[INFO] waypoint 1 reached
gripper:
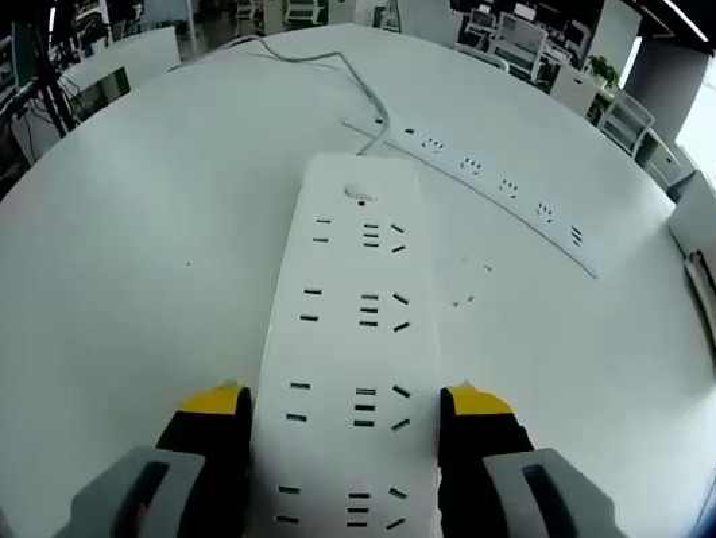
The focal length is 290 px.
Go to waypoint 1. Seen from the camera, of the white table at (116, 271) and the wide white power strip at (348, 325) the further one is the white table.
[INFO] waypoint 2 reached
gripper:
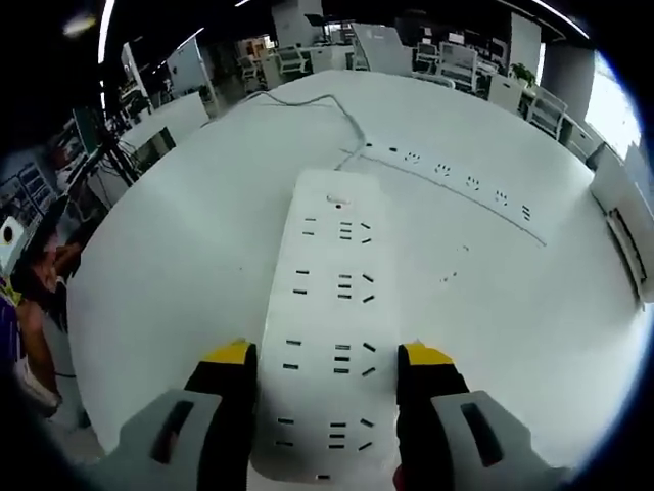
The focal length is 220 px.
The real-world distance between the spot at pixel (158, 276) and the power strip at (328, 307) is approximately 20.5 centimeters.
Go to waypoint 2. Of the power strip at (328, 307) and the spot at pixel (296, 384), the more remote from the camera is the power strip at (328, 307).
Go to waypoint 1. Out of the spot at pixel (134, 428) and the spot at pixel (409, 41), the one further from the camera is the spot at pixel (409, 41).
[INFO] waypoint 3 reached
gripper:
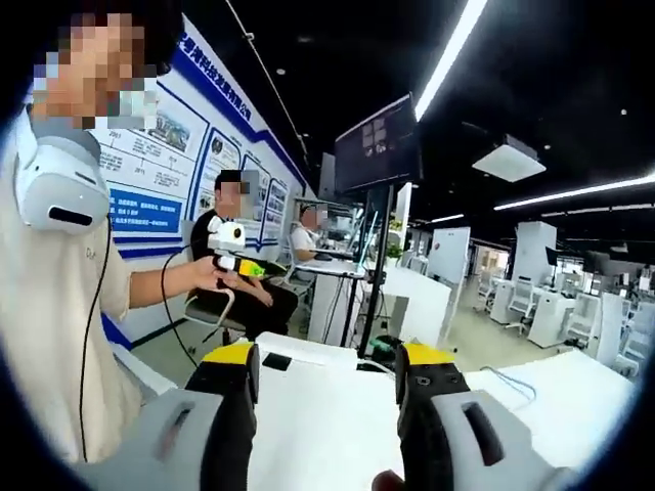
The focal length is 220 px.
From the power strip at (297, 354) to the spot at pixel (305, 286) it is 193.5 centimeters.
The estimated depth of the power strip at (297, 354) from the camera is 40.9 centimeters.
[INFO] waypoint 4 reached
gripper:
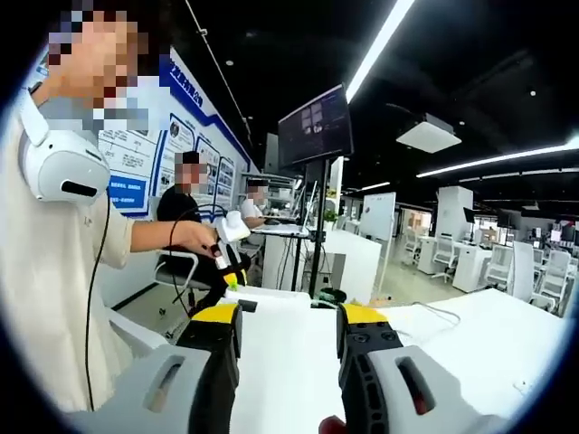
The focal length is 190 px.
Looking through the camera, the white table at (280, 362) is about 24.4 centimeters away.
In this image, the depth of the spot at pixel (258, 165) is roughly 606.2 centimeters.
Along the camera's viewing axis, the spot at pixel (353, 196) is 542.0 centimeters out.
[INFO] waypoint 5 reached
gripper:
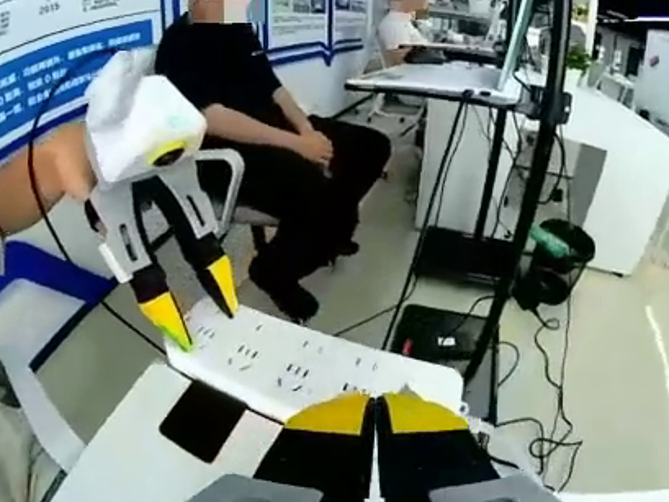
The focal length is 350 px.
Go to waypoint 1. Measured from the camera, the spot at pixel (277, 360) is 10.1 centimeters away.
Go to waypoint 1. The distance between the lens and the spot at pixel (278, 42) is 46.6 centimeters.
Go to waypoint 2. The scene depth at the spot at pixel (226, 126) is 40.7 centimeters.
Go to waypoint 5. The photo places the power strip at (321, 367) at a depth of 23.4 centimeters.
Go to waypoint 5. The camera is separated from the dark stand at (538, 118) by 51.1 centimeters.
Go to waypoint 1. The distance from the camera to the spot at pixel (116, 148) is 22.3 centimeters.
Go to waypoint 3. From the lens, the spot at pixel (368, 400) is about 29.5 centimeters away.
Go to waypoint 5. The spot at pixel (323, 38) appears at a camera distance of 262.4 centimeters.
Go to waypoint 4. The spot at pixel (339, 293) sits 167.4 centimeters from the camera.
